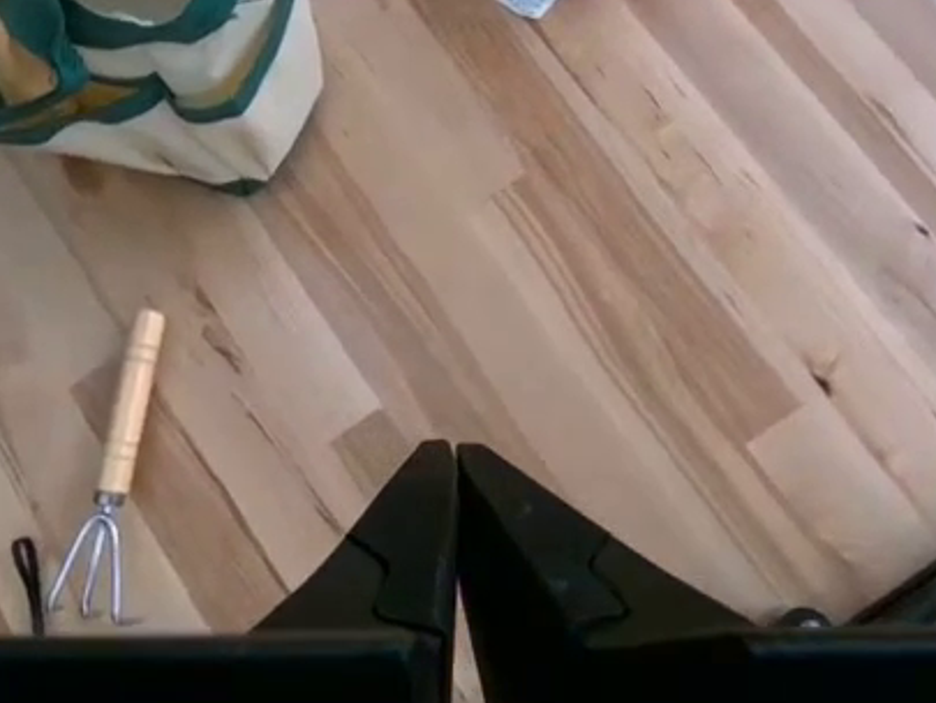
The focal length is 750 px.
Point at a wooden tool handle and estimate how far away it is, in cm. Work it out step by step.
Pixel: (130, 412)
Opposite edges: (112, 494), (151, 311)
Apparent size = sqrt((151 - 112)^2 + (494 - 311)^2) = 187 px
Actual size ≈ 9.2 cm
Distance = focal length * actual size / apparent size = 750 * 9.2 / 187 = 36.9 cm
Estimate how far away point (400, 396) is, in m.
0.38
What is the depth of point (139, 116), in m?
0.30
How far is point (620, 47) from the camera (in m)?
0.39
